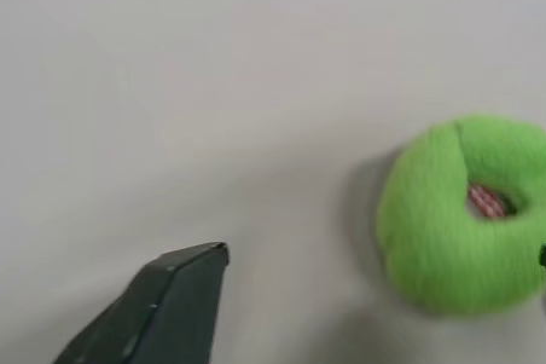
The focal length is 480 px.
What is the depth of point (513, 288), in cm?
12.9
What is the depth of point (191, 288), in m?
0.080
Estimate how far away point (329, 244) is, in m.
0.149
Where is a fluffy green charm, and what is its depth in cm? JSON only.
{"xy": [453, 261], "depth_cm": 12.7}
